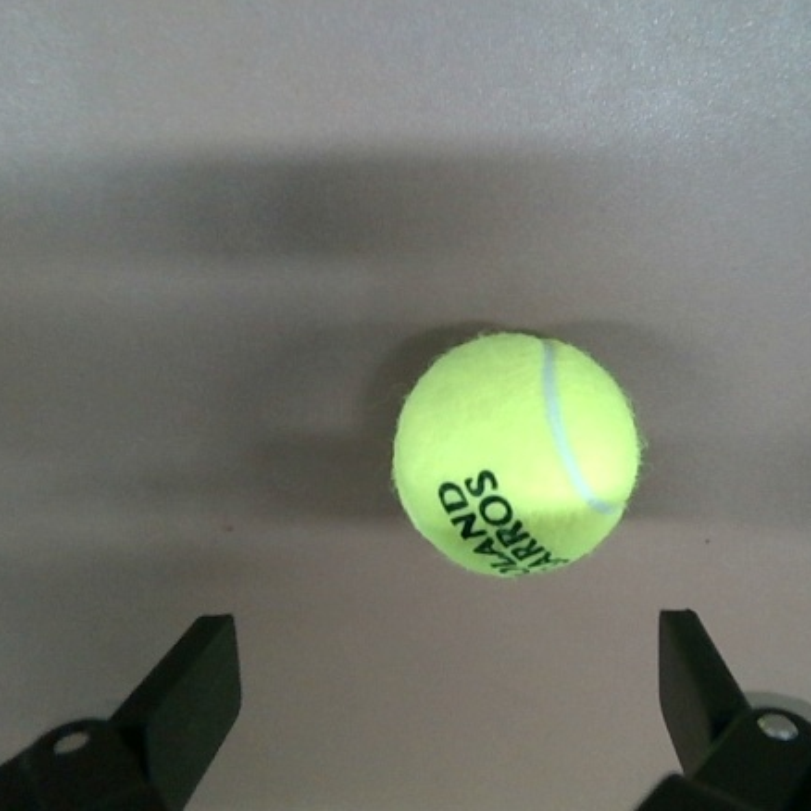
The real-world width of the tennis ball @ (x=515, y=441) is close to 0.065 m.
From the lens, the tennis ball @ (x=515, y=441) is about 0.177 m away.
